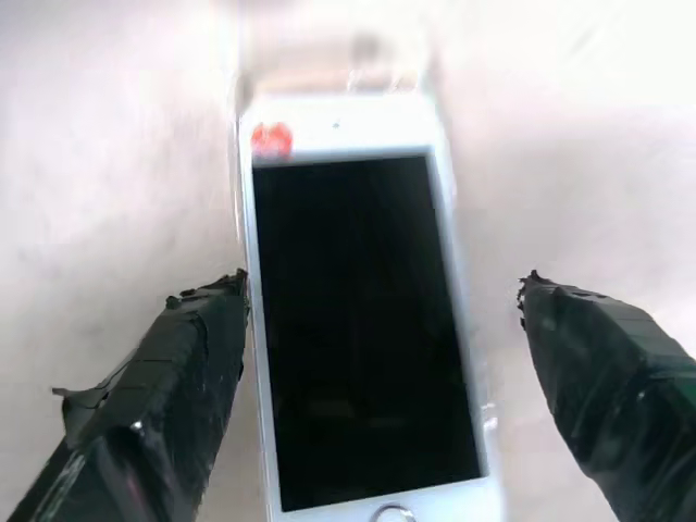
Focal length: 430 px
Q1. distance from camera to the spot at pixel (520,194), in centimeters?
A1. Depth: 12 cm.

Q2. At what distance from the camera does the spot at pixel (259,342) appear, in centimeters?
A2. I'd estimate 10 cm.

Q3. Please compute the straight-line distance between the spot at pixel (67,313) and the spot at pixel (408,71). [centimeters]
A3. I'd say 11 cm.

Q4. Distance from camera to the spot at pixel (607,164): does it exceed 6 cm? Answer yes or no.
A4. Yes.

